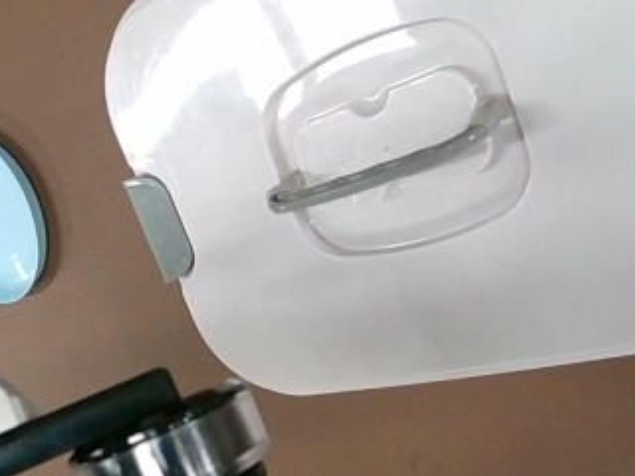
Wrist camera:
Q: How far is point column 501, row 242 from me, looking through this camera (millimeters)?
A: It's roughly 352 millimeters from the lens.
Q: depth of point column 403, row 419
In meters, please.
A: 0.600 meters.
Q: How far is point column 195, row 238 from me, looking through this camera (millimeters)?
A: I'd estimate 442 millimeters.
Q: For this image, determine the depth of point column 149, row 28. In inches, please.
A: Point column 149, row 28 sits about 16.1 inches away.
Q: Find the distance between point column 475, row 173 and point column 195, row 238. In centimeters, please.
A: Best guess: 17.2 centimeters.
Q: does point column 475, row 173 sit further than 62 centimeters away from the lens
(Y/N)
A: N
